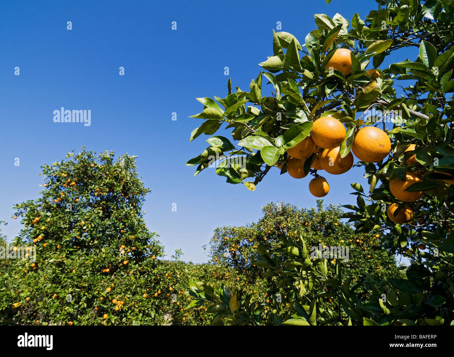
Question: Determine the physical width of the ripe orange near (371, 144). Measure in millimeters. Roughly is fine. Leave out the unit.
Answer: 75

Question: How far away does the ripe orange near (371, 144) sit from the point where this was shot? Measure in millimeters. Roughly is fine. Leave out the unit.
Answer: 505

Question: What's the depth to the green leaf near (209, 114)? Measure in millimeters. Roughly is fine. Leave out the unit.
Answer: 544

